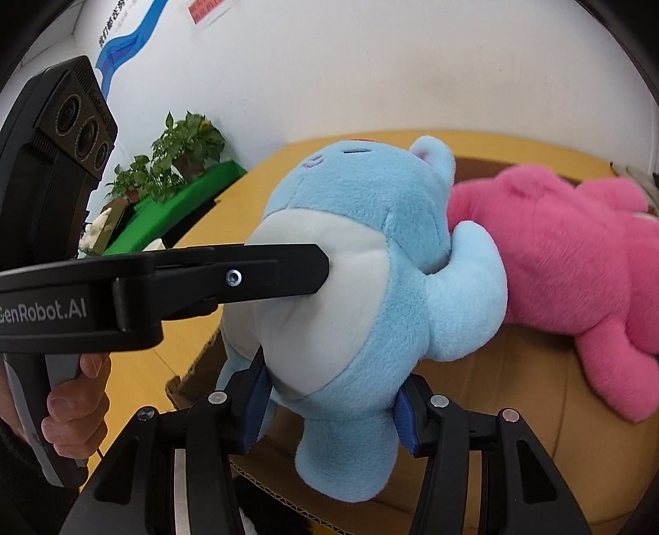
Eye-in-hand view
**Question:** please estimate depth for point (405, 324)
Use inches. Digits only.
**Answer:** 3.5

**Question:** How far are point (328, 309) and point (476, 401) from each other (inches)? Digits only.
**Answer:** 6.0

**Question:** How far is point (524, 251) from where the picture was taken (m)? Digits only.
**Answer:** 0.124

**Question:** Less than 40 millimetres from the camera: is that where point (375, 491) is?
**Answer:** No

